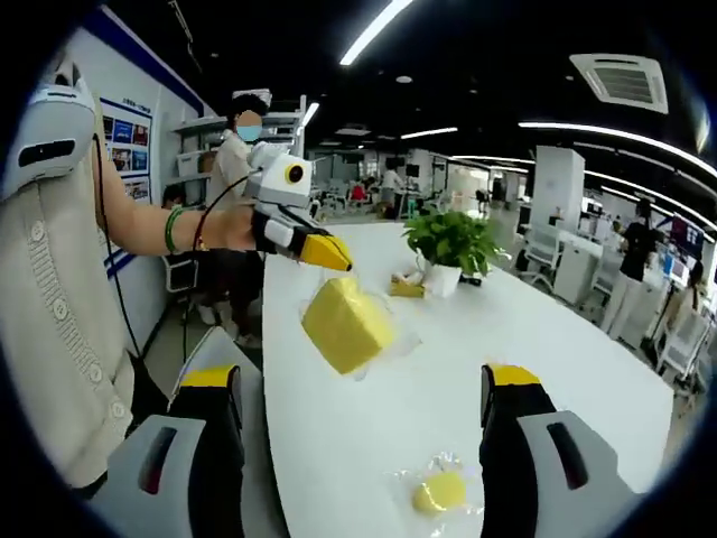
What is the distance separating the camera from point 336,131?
18.739 ft

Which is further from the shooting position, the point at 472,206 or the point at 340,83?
the point at 472,206

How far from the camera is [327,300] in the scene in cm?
23.3

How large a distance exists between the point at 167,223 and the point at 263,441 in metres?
0.432

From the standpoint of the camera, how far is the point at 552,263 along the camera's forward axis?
92.87 inches

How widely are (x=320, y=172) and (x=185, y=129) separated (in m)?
4.762

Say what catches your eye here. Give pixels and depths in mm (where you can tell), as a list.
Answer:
- white desk [369, 447]: 338 mm
- yellow silicone block [345, 325]: 224 mm
- green potted plant [449, 249]: 765 mm
- clear plastic bag [394, 333]

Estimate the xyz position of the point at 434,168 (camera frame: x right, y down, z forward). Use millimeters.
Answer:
(1984, -2596, 5806)

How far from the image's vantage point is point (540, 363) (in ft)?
1.649

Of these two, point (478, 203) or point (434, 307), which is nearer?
point (434, 307)

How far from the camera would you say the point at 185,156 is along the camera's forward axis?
68.72 inches

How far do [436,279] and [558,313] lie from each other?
60.0 cm

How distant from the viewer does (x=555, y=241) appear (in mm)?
2516

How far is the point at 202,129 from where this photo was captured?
177.8 cm

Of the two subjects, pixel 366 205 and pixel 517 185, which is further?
pixel 366 205

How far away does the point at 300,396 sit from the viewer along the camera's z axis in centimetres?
44.6

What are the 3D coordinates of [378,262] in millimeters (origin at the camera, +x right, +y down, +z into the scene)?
(89, -10, 1198)

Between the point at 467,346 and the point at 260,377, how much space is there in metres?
0.565
